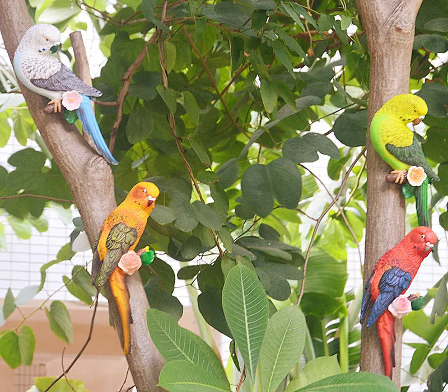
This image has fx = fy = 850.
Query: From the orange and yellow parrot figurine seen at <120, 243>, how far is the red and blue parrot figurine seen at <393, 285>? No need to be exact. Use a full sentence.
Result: The Euclidean distance from the orange and yellow parrot figurine seen at <120, 243> to the red and blue parrot figurine seen at <393, 285> measures 0.5 m.
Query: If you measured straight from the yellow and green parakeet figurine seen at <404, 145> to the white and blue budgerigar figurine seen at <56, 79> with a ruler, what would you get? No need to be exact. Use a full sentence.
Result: The yellow and green parakeet figurine seen at <404, 145> and the white and blue budgerigar figurine seen at <56, 79> are 0.6 m apart.
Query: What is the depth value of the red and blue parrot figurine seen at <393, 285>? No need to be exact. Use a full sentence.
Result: The estimated depth of the red and blue parrot figurine seen at <393, 285> from the camera is 1.4 m.
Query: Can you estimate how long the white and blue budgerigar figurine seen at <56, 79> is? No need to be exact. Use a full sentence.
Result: A ruler laid along the white and blue budgerigar figurine seen at <56, 79> would read about 0.3 m.
